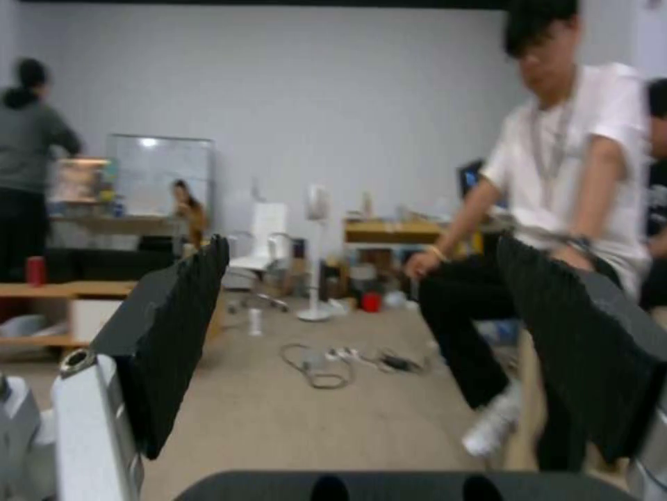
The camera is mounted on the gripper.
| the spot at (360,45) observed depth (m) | 5.12 |
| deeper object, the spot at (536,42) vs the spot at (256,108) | spot at (256,108) |
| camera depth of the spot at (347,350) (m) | 2.47 |
